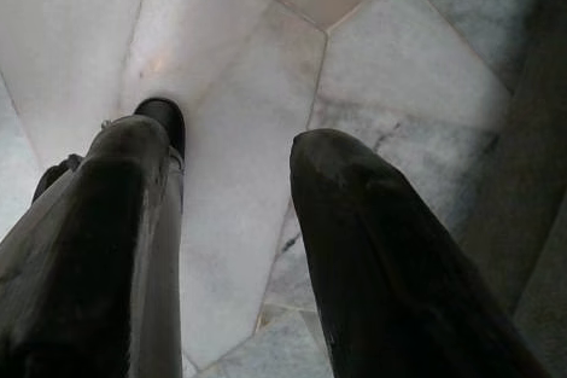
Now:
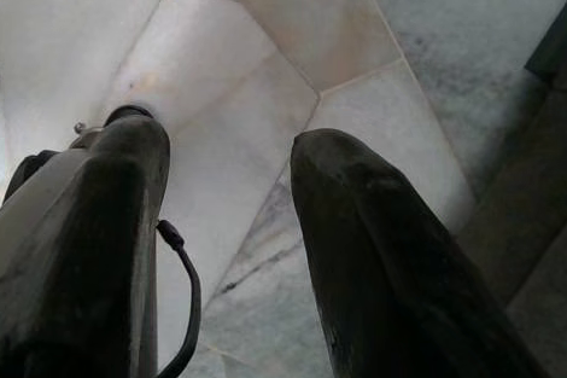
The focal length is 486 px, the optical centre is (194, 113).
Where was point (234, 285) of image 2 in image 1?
[293, 241]
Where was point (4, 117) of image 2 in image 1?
[28, 139]
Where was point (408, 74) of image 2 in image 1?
out of view
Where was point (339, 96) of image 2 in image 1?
[346, 28]
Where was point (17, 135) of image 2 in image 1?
[45, 153]
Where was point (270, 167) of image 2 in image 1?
[297, 117]
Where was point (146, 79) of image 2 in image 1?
[153, 64]
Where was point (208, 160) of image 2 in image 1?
[234, 126]
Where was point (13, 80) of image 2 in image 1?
[28, 101]
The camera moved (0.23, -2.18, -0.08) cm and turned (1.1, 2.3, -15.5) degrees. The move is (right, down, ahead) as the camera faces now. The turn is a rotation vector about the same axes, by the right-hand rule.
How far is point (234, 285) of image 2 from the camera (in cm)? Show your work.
Match in image 1: (293, 241)
Lens distortion: small
Corrected for the turn = (293, 241) rotated by (-1.1, -2.3, 15.5) degrees = (235, 269)
Shift in y = 269 − 285 = -16 px
Pixels from centre = 269 − 113 = 156 px
Depth = (focal length × move down − pixels from centre × move ahead) / shift = (486 × (-2.18) − 156 × (-0.08)) / (-16) = (-1059.48 − (-12.48)) / (-16) = -1047 / (-16) = 65.4 cm
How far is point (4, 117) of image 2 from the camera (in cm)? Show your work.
Match in image 1: (28, 139)
Lens distortion: small
Corrected for the turn = (28, 139) rotated by (-1.1, -2.3, 15.5) degrees = (4, 100)
Shift in y = 100 − 117 = -17 px
Pixels from centre = 100 − 113 = -13 px
Depth = (focal length × move down − pixels from centre × move ahead) / shift = (486 × (-2.18) − (-13) × (-0.08)) / (-17) = (-1059.48 − 1.04) / (-17) = -1060.52 / (-17) = 62.4 cm
